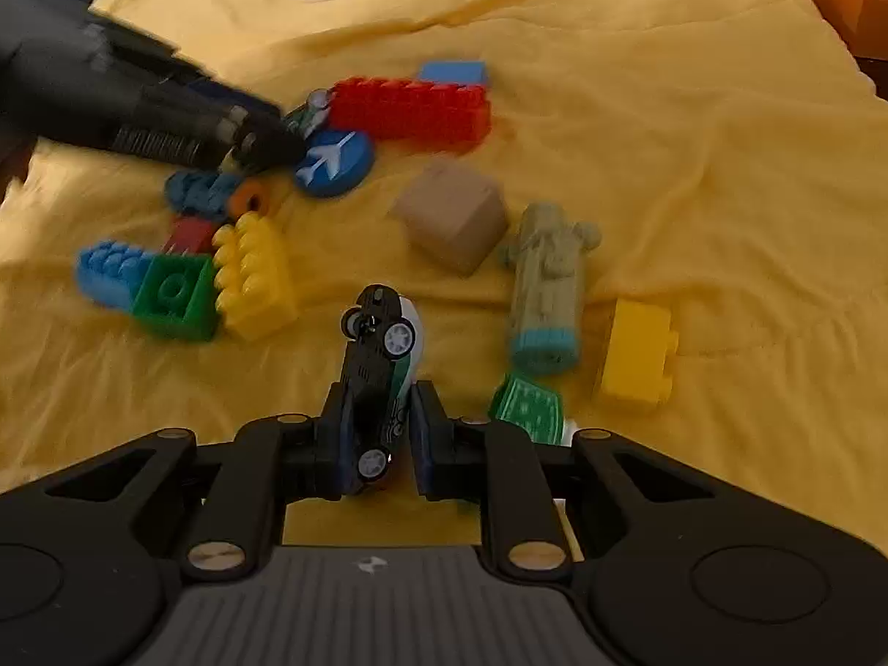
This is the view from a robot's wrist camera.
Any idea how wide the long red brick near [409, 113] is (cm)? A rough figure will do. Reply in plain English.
Width-wise, the long red brick near [409, 113] comes in at 3cm.
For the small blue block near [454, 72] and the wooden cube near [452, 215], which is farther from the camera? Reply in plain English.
Comparing the small blue block near [454, 72] with the wooden cube near [452, 215], the object at greater depth is the small blue block.
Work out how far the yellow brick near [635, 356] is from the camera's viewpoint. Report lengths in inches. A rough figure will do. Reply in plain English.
The yellow brick near [635, 356] appears at a camera distance of 6in.
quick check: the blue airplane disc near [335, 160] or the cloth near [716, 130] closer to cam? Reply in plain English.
Between the blue airplane disc near [335, 160] and the cloth near [716, 130], the one that comes first in depth is the cloth.
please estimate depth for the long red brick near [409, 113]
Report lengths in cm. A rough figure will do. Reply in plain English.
The long red brick near [409, 113] is at a depth of 24cm.
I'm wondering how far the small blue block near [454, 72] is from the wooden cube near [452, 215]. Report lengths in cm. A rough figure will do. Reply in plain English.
A string stretched from the wooden cube near [452, 215] to the small blue block near [454, 72] would measure 10cm.
